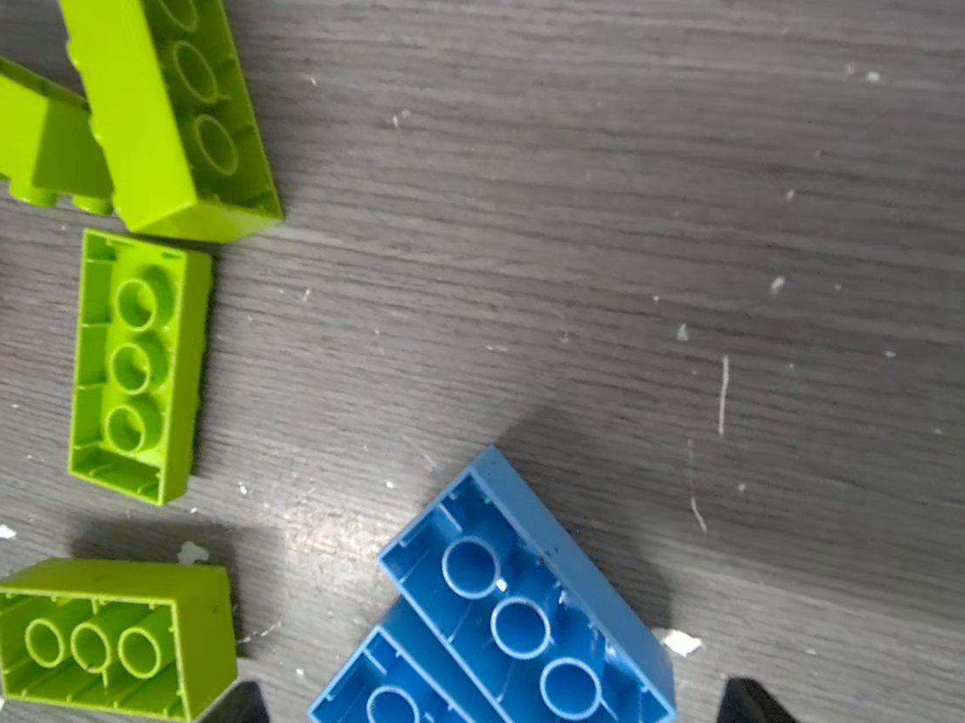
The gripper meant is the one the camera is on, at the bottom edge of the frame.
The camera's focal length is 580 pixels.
find the forward offset of the blue lego seen at (405, 713) from the fingertips along the tool axis
Roughly is fine. Write numbers in words.

three centimetres

side-to-side offset of the blue lego seen at (405, 713) from fingertips
Roughly is fine. Write numbers in words.

left by two centimetres

How much further along its pointing direction must the tool tip go to reach the level of the blue brick seen at (537, 626)? Roughly is fine. Write numbers in words.

three centimetres

What side-to-side motion aligns the claw with the blue brick seen at (537, 626)? Roughly is fine. Write numbers in words.

right by one centimetre

